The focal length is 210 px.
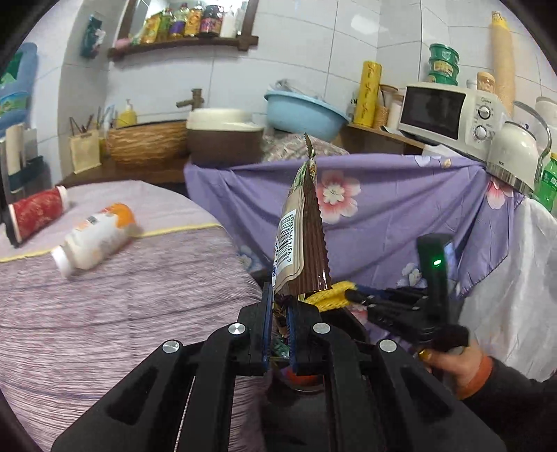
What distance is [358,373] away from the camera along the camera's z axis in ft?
0.17

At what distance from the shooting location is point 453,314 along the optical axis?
133mm

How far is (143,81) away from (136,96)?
3.39 inches

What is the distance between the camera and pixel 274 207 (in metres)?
0.61

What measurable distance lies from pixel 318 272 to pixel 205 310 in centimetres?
16.6

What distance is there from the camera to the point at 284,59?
2.647 ft

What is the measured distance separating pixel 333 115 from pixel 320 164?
28.7cm

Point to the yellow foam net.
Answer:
(331,294)

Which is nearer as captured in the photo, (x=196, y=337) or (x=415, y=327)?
(x=415, y=327)

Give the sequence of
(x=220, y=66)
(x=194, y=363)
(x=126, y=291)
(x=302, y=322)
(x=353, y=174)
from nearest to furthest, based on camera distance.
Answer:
(x=194, y=363) → (x=302, y=322) → (x=126, y=291) → (x=353, y=174) → (x=220, y=66)

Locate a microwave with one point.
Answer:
(449, 116)

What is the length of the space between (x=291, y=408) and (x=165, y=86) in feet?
4.14

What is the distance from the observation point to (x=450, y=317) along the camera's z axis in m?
0.13

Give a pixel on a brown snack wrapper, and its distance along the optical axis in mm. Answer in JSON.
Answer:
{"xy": [302, 239], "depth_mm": 93}

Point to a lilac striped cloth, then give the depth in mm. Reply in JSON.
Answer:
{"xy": [122, 296], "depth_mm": 190}

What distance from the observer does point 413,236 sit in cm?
49.6

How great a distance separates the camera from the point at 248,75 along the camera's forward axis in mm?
824

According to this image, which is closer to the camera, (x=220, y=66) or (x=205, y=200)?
(x=205, y=200)

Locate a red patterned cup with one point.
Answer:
[37,214]

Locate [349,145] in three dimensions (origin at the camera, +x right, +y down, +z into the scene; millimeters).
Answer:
(380, -474, 1046)

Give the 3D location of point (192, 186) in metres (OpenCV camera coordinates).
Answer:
(-0.258, -0.140, 0.589)

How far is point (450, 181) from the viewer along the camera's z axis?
41.6 cm

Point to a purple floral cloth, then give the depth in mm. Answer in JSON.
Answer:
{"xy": [383, 215], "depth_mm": 535}
